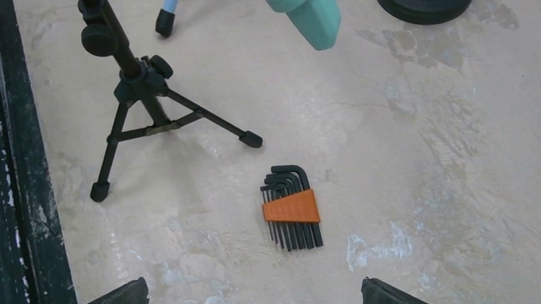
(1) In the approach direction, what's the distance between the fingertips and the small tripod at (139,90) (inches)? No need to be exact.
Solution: The small tripod at (139,90): 8 inches.
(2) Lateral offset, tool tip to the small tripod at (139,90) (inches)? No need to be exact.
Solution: About 4 inches left.
